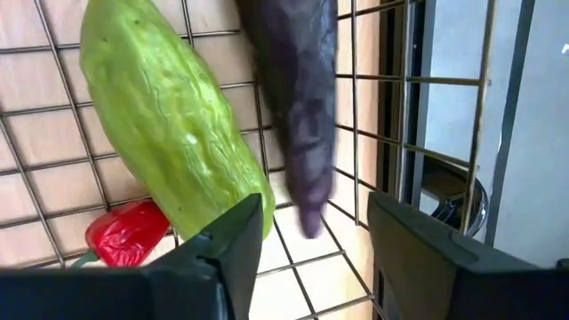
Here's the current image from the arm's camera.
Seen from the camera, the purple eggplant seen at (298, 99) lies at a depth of 0.13 m.
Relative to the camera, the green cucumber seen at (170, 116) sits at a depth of 0.10 m.
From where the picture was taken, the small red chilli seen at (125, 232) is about 0.13 m away.
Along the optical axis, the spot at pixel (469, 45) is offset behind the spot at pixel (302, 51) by 0.05 m.
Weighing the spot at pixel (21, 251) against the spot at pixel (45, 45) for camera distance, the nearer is the spot at pixel (45, 45).
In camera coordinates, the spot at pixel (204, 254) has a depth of 0.06 m.
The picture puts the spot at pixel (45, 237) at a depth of 0.15 m.
